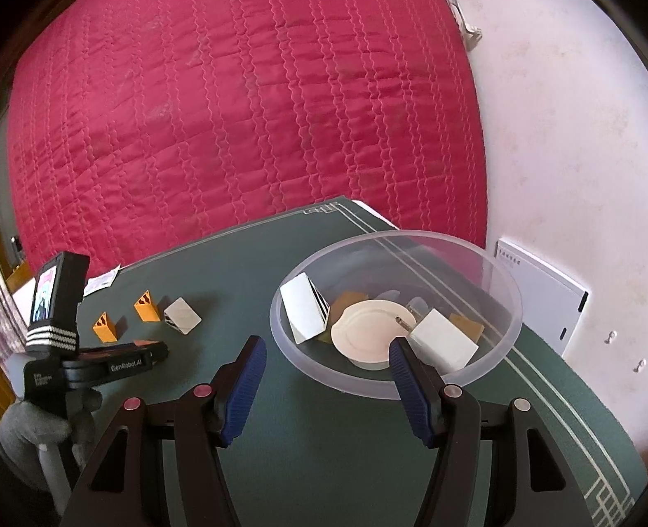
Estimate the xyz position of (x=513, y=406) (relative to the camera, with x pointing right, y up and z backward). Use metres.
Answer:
(0.062, -0.046, -0.055)

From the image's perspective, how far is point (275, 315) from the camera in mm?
210

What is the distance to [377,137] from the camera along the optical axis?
0.596m

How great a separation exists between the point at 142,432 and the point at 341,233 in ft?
1.327

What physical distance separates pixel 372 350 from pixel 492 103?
851mm

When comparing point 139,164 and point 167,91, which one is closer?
point 167,91

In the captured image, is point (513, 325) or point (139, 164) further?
point (139, 164)

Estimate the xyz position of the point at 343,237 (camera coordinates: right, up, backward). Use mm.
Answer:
(32, 43, -417)

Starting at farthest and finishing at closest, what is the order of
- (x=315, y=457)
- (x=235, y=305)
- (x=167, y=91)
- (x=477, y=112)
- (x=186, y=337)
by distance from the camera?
(x=477, y=112) > (x=167, y=91) > (x=235, y=305) > (x=186, y=337) > (x=315, y=457)

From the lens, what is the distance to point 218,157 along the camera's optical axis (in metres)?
0.539

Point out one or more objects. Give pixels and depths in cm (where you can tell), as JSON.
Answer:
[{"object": "white panel", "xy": [539, 292], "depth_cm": 58.5}, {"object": "red quilted cover", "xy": [242, 118], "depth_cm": 51.2}, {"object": "clear plastic bowl", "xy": [469, 366]}]

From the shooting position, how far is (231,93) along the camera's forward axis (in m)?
0.481

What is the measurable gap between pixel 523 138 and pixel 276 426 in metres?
0.862

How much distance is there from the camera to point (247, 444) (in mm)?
139

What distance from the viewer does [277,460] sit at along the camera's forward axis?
0.126m

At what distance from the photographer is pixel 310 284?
0.733 feet

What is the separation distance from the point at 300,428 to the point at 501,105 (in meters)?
0.906

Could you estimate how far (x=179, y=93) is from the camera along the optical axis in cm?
44.6
